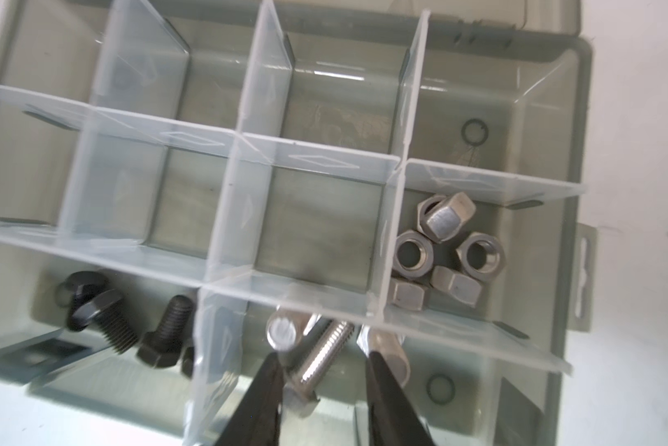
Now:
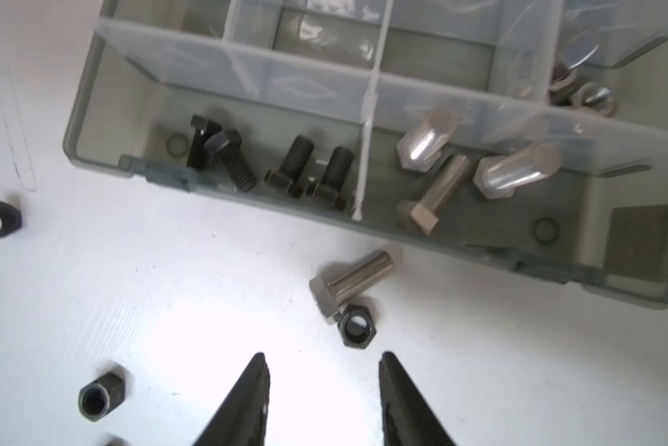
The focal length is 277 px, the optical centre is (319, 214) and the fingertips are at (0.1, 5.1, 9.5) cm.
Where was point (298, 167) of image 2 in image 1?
[173, 334]
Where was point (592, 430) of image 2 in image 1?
out of view
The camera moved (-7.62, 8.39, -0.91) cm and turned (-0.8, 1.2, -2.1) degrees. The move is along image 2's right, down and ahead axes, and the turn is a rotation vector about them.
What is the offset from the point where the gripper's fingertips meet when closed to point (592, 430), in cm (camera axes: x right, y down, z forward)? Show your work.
Same point in image 1: out of view, so can't triangulate
Depth ≈ 15.9 cm
Right of the camera ≈ 15.7 cm
Down from the camera ≈ 11.6 cm
From the fingertips = (right, down, depth) − fingertips = (15.7, 11.6, 15.9) − (0.1, 5.1, 9.5) = (15.6, 6.5, 6.4) cm
Between the fingers? no
